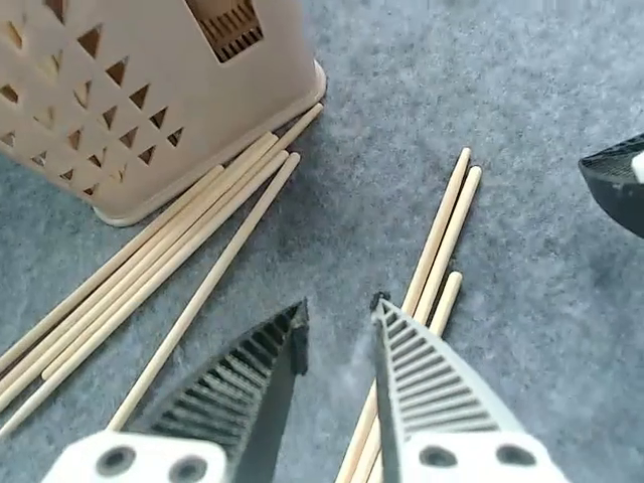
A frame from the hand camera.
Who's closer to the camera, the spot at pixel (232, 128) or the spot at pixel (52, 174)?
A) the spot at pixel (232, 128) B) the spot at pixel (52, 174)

B

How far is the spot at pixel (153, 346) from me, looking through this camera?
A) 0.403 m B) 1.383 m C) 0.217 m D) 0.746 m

C

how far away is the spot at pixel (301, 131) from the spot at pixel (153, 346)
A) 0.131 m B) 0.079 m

A

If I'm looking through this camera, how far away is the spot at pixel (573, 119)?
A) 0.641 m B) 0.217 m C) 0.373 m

B

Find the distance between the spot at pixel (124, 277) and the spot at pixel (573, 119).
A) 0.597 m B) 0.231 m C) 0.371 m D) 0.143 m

B

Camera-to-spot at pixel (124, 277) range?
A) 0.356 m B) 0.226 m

B

